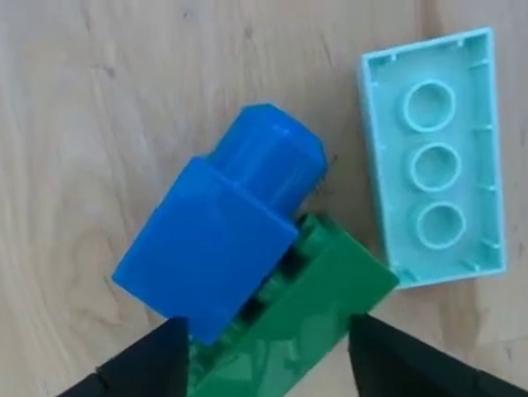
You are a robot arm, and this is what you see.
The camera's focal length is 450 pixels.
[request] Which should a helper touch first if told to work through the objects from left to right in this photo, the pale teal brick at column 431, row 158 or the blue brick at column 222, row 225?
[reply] the blue brick
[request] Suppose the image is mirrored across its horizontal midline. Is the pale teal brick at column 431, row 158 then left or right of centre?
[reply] right
